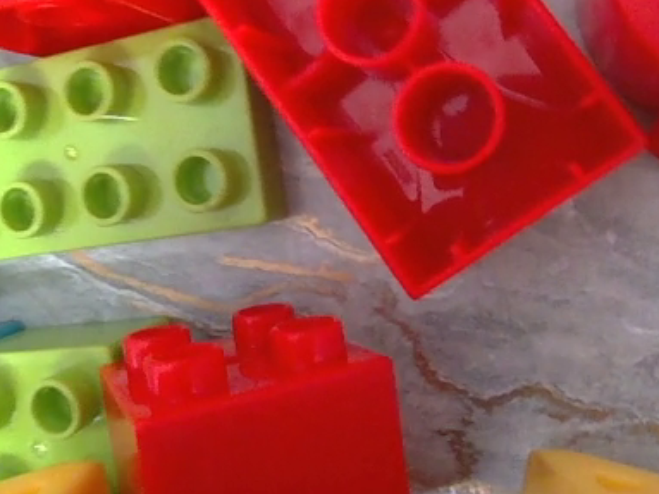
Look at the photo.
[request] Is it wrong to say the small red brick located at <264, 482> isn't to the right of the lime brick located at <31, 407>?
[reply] yes
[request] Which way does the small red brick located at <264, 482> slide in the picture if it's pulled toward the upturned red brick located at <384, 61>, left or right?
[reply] right
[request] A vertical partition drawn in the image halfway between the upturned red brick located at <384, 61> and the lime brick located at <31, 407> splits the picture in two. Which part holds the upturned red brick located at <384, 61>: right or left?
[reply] right
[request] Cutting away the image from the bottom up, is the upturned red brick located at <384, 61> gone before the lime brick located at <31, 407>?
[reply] no
